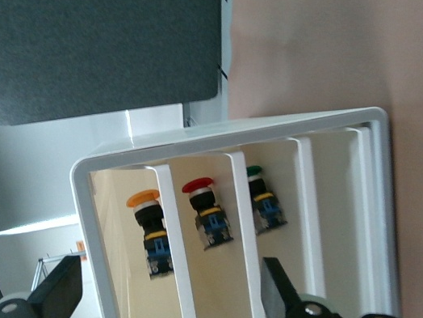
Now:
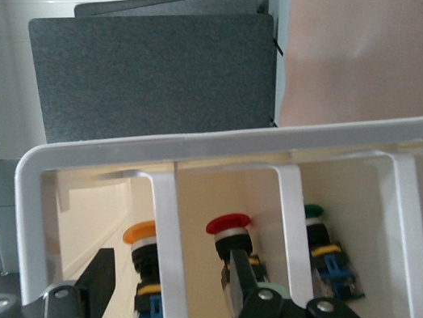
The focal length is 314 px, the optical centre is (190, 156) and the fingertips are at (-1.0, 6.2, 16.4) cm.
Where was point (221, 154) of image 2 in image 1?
[196, 150]
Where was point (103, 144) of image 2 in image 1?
[124, 152]
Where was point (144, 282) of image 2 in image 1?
[148, 232]
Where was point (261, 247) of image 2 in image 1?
[221, 198]
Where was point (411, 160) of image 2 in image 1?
[308, 141]
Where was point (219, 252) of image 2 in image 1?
[192, 205]
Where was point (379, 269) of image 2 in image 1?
[294, 206]
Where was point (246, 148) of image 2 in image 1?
[211, 146]
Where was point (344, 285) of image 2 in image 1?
[274, 217]
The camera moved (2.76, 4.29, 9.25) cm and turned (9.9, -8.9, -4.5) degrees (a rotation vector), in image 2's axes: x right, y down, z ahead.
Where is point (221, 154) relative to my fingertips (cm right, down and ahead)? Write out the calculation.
Same point in image 1: (196, 150)
Lens distortion: small
With the camera's turn undone = (196, 150) rotated by (-9.9, 8.9, 4.5) degrees = (244, 207)
Shift in y = 207 - 154 = 53 px
Pixels from centre = 207 - 156 = 51 px
Depth = (focal length · move down - pixels from centre · move ahead) / shift = (314 · 4.29 - 51 · 9.25) / 53 = (1347.06 - 471.75) / 53 = 875.31 / 53 = 16.5 cm
Right of the camera = (x - centre x) · depth / focal length = (221 - 190) · 16.5 / 314 = 1.6 cm
Down from the camera = (y - centre y) · depth / focal length = (154 - 156) · 16.5 / 314 = -0.1 cm
From the fingertips = (right, down, depth) - fingertips = (1.6, -0.1, 16.5) - (-1.0, 6.2, 16.4) = (2.6, -6.3, 0.1) cm
Between the fingers? no
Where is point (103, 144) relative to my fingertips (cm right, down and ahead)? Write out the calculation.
Same point in image 1: (124, 152)
Lens distortion: small
With the camera's turn undone = (124, 152) rotated by (-9.9, 8.9, 4.5) degrees = (172, 203)
Shift in x = 172 - 103 = 69 px
Pixels from centre = 172 - 190 = -18 px
Depth = (focal length · move right - pixels from centre · move ahead) / shift = (314 · 2.76 - (-18) · 9.25) / 69 = (866.64 - (-166.5)) / 69 = 1033.14 / 69 = 15.0 cm
Right of the camera = (x - centre x) · depth / focal length = (103 - 190) · 15.0 / 314 = -4.2 cm
Down from the camera = (y - centre y) · depth / focal length = (144 - 156) · 15.0 / 314 = -0.6 cm
From the fingertips = (right, down, depth) - fingertips = (-4.2, -0.6, 15.0) - (-1.0, 6.2, 16.4) = (-3.2, -6.8, -1.4) cm
Between the fingers? no
